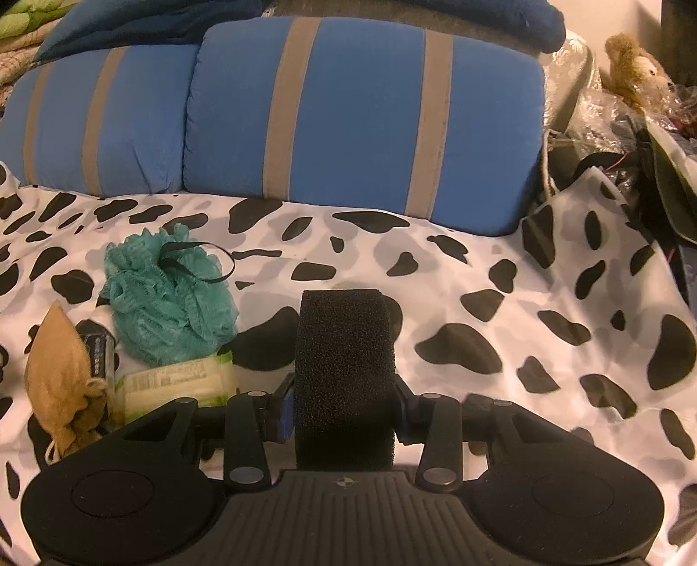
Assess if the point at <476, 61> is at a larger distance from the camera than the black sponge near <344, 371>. yes
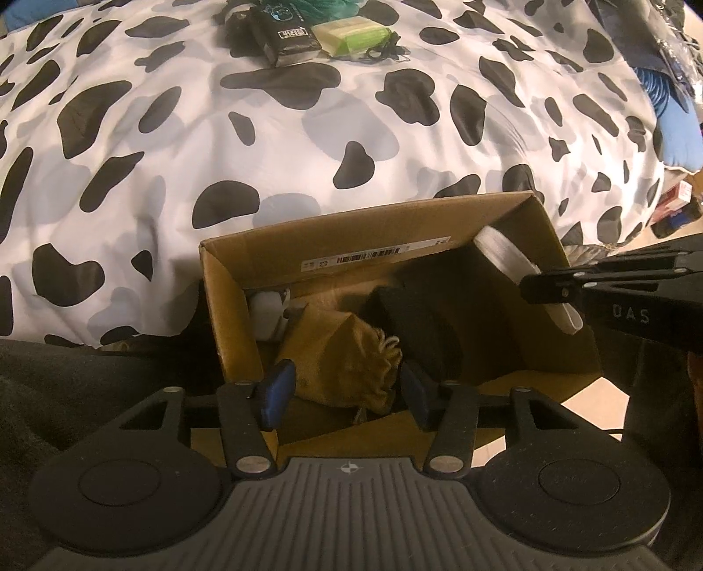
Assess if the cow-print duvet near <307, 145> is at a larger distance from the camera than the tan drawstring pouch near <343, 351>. no
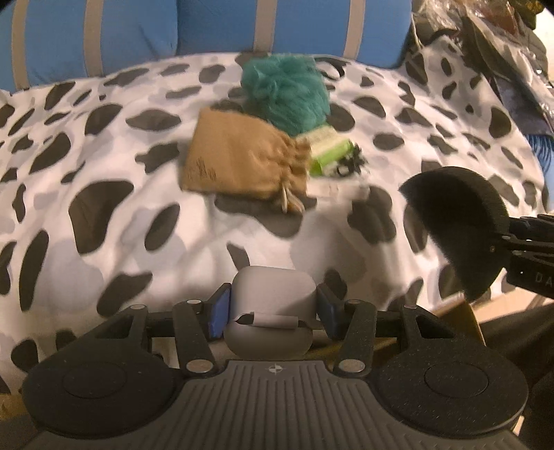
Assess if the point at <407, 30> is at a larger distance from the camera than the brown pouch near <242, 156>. yes
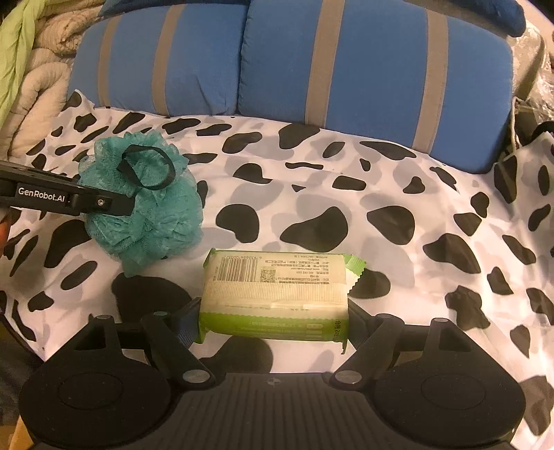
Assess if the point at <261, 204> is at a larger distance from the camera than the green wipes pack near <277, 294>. yes
